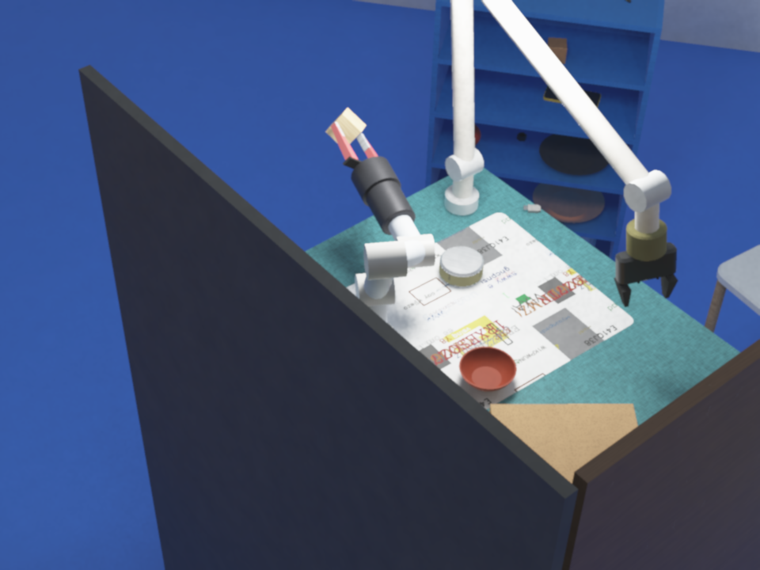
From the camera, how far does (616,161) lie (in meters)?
2.095

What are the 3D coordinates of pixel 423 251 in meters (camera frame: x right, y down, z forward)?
(0.078, -0.060, 2.258)

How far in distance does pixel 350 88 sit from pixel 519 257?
2163mm

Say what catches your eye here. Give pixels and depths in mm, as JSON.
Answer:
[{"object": "cube", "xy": [347, 126], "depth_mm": 2437}, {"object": "can", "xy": [461, 266], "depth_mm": 2424}]

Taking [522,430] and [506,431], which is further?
[522,430]

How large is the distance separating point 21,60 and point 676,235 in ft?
7.878

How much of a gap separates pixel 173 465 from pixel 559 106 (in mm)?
1663

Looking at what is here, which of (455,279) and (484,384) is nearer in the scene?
(484,384)

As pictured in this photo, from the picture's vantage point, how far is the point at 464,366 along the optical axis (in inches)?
89.03

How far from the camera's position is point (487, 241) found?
8.303 ft

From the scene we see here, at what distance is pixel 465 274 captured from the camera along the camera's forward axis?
2410 mm

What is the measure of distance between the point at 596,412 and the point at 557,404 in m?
0.066

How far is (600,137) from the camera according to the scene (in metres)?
2.108

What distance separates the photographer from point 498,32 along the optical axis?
137.55 inches

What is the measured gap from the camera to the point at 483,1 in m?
2.228

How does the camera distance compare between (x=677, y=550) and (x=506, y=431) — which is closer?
(x=506, y=431)

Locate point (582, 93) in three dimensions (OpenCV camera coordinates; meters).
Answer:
(0.339, -0.320, 2.137)

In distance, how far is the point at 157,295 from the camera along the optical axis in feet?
6.805
